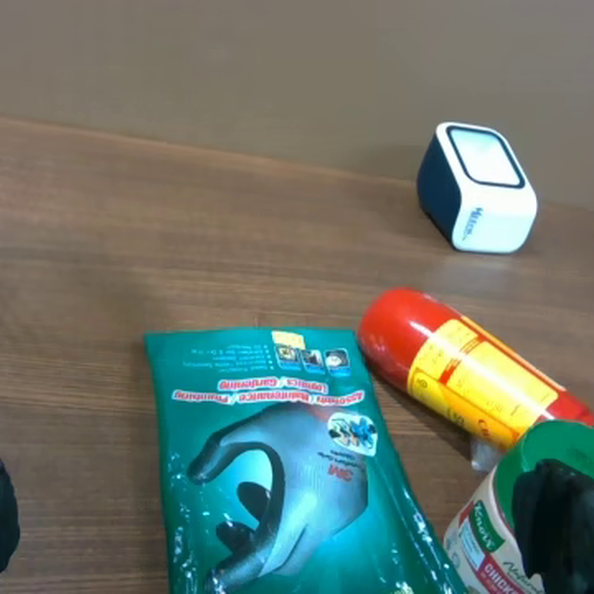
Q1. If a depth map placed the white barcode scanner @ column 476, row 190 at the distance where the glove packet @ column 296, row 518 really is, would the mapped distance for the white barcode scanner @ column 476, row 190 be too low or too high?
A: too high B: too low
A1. B

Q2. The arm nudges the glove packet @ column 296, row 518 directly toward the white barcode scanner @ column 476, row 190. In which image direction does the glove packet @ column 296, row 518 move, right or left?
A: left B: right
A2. B

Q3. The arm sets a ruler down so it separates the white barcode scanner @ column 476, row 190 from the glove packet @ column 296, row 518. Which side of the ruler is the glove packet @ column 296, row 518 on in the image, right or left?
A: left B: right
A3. A

